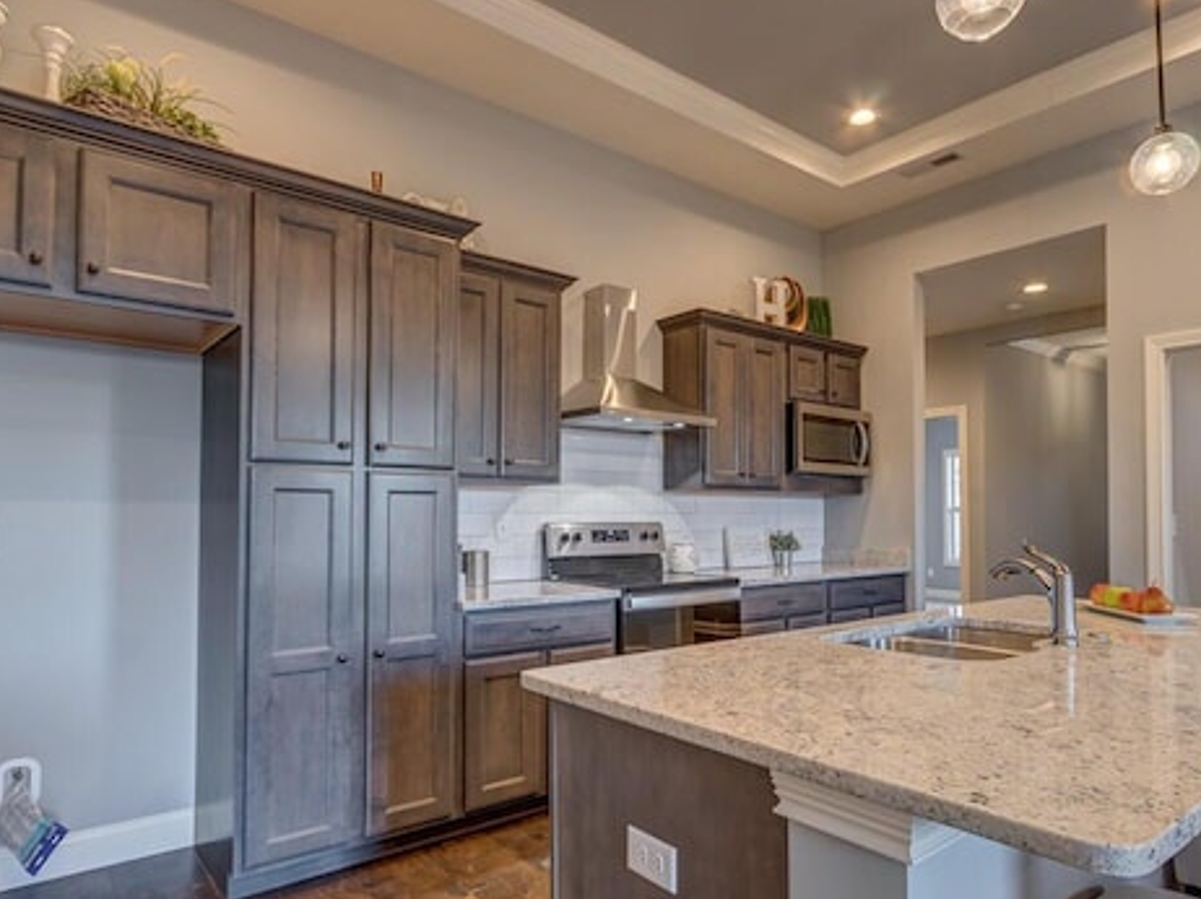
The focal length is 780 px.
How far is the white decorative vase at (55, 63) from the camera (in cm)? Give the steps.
Endpoints: (50, 24), (59, 101)
Actual span ≈ 23.2 cm
Span in the image = √((59 - 50)² + (101 - 24)²) = 78 px
Depth = focal length × actual span / span in the image = 780 × 23.2 / 78 = 232.0 cm
